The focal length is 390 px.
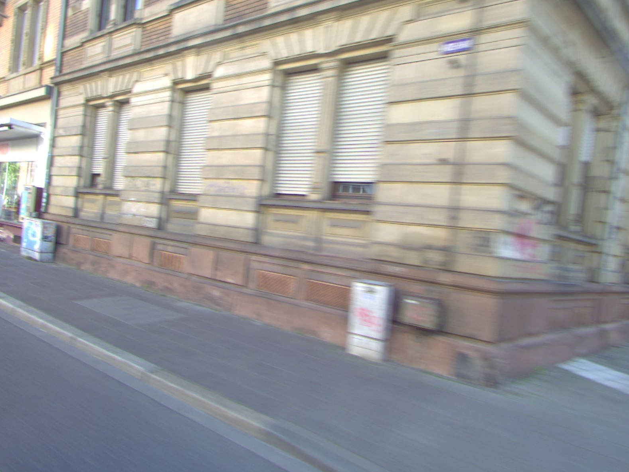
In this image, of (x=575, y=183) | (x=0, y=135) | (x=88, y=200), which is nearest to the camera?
(x=575, y=183)

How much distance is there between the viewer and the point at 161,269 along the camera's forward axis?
8.05 meters

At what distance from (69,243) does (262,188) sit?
21.5 ft

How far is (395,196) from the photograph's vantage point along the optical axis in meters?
5.25

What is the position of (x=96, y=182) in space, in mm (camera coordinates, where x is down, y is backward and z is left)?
(-1351, -10561, 5760)

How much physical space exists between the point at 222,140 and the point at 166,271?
2.75 m

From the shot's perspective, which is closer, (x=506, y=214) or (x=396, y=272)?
(x=506, y=214)

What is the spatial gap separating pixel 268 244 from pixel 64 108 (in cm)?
818

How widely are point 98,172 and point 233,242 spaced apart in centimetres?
568

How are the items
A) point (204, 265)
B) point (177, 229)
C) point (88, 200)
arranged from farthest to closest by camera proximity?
point (88, 200), point (177, 229), point (204, 265)

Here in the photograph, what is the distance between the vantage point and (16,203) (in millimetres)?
13753

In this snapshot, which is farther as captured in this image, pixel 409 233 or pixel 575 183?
pixel 575 183

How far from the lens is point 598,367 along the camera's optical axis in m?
5.50

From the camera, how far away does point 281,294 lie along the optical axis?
6.22 metres

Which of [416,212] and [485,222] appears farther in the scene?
[416,212]

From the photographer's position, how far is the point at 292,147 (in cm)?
670

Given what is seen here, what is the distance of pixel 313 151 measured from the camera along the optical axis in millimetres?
6195

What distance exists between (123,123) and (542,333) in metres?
9.79

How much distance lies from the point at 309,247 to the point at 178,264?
10.3ft

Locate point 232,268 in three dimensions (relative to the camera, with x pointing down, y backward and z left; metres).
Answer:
(0.54, -6.77, 1.40)

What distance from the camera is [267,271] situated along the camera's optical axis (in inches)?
251

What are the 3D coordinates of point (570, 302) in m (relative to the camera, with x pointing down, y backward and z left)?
(0.99, -5.97, -3.94)

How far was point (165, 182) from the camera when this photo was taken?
8352 millimetres
